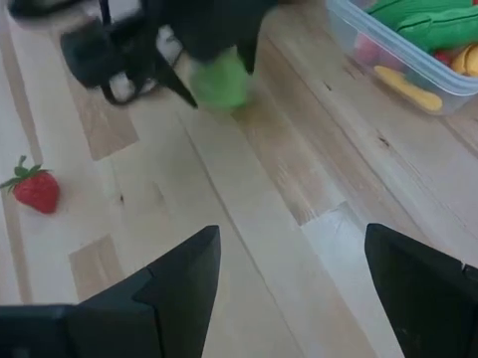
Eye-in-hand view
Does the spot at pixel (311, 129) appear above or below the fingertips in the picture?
above

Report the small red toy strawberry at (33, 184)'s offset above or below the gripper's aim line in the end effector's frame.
down 4cm

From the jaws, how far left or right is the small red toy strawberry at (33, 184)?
left 20cm

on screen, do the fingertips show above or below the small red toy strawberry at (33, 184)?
below

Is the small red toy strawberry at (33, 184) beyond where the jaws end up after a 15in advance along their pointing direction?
no

